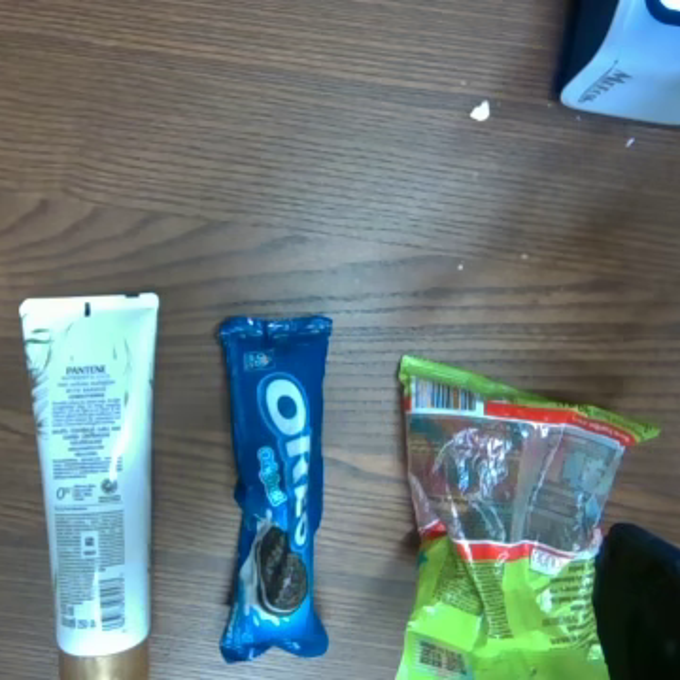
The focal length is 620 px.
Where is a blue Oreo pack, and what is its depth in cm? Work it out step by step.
Pixel: (274, 350)
Edge pixels: (275, 320), (275, 645)
Size in pixels = 645 - 320 = 325 px
Physical size: about 17.5 cm
Depth = focal length * physical size / size in pixels = 620 * 17.5 / 325 = 33.4 cm
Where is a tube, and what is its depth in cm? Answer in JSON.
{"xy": [91, 333], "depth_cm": 34.0}
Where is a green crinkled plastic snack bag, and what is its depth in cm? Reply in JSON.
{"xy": [514, 454], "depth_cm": 32.4}
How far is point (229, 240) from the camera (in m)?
0.352
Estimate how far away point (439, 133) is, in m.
0.352
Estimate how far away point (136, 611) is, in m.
0.324
